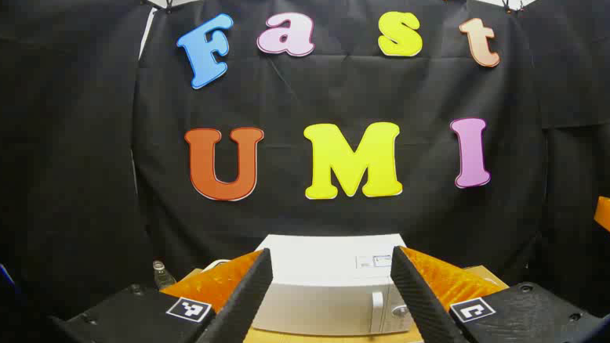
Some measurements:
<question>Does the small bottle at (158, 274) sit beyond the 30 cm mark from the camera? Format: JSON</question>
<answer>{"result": true}</answer>
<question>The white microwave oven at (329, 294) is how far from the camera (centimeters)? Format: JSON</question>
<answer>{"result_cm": 43.9}</answer>
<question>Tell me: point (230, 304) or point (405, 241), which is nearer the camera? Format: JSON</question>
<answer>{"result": "point (230, 304)"}</answer>
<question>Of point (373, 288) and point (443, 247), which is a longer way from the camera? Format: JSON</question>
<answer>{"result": "point (443, 247)"}</answer>
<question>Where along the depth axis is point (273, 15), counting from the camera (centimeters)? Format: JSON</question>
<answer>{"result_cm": 80.1}</answer>
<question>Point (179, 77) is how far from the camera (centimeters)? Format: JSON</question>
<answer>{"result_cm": 84.6}</answer>
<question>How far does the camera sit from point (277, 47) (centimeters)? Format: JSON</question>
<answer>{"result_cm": 80.9}</answer>
